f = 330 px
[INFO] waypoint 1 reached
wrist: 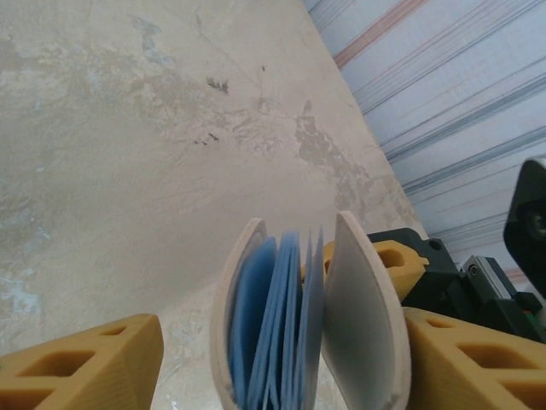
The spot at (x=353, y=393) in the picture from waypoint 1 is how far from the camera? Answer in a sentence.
The distance between the lens and the spot at (x=353, y=393) in the picture from waypoint 1 is 104mm.
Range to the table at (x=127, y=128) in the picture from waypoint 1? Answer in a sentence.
From the lens, the table at (x=127, y=128) in the picture from waypoint 1 is about 288mm away.
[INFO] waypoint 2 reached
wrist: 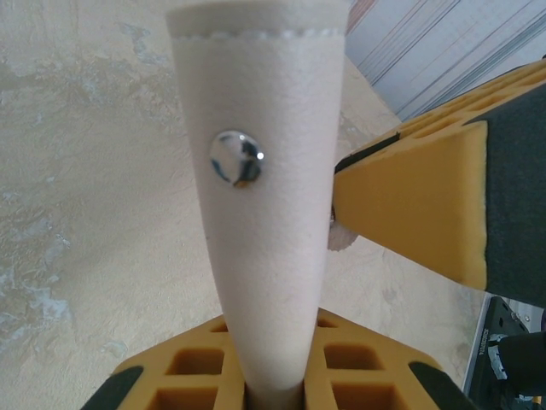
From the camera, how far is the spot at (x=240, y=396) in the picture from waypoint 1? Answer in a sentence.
From where the picture was taken, the spot at (x=240, y=396) in the picture from waypoint 1 is about 72mm away.
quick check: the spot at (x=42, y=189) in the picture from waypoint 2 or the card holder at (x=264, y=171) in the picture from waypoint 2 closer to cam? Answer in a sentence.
Of the spot at (x=42, y=189) in the picture from waypoint 2 and the card holder at (x=264, y=171) in the picture from waypoint 2, the shallower in depth is the card holder at (x=264, y=171) in the picture from waypoint 2.
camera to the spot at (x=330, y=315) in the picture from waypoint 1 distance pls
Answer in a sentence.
The distance between the lens and the spot at (x=330, y=315) in the picture from waypoint 1 is 119mm.
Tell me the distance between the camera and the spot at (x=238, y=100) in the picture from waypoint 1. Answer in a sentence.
The camera is separated from the spot at (x=238, y=100) in the picture from waypoint 1 by 398mm.
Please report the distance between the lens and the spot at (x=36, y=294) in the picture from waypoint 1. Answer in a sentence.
The depth of the spot at (x=36, y=294) in the picture from waypoint 1 is 206mm.
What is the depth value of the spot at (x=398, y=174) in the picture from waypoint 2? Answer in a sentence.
The range from the camera to the spot at (x=398, y=174) in the picture from waypoint 2 is 75mm.
